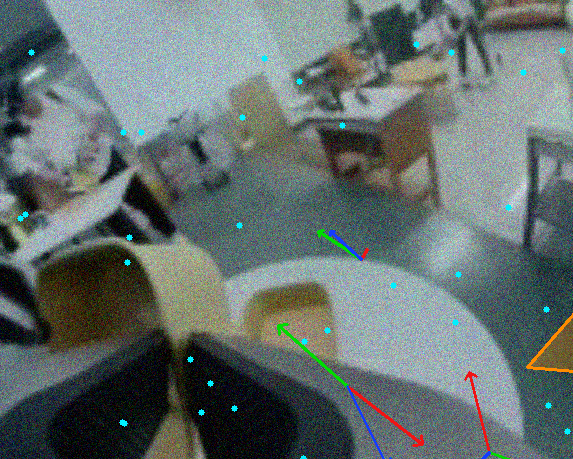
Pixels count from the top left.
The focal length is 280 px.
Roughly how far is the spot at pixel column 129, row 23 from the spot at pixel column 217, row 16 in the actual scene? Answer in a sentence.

Measured in 3D, the distance from the spot at pixel column 129, row 23 to the spot at pixel column 217, row 16 is 1.12 meters.

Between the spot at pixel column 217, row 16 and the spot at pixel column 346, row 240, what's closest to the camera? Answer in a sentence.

Between the spot at pixel column 346, row 240 and the spot at pixel column 217, row 16, the nearer to the camera turns out to be the spot at pixel column 346, row 240.

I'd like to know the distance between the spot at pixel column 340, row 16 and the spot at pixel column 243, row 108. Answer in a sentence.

Measured point to point, the spot at pixel column 340, row 16 and the spot at pixel column 243, row 108 are 2.28 meters apart.

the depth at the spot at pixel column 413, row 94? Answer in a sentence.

Looking through the camera, the spot at pixel column 413, row 94 is about 1.47 meters away.

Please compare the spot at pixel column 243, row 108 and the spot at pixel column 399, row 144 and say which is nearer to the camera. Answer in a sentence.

In the depth comparison of the spot at pixel column 243, row 108 and the spot at pixel column 399, row 144, the closer one is the spot at pixel column 399, row 144.

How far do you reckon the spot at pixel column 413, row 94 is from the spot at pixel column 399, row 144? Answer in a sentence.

The direct distance between the spot at pixel column 413, row 94 and the spot at pixel column 399, row 144 works out to 0.28 meters.

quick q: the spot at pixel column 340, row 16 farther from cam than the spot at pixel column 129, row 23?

yes

